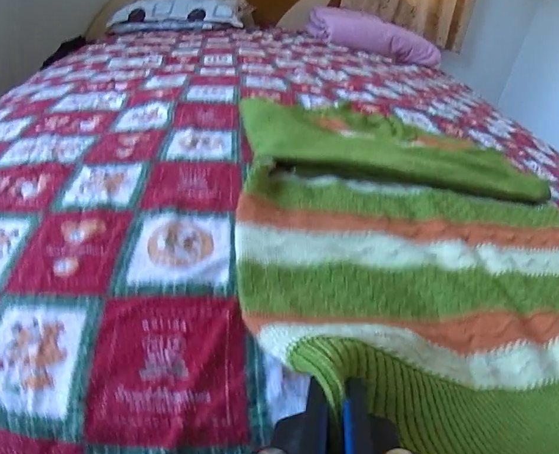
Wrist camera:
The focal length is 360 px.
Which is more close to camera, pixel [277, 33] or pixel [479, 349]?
Pixel [479, 349].
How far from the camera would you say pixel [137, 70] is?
Approximately 28.9 inches.
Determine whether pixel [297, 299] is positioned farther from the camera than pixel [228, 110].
No.
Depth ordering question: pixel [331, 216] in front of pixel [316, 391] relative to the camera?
No.
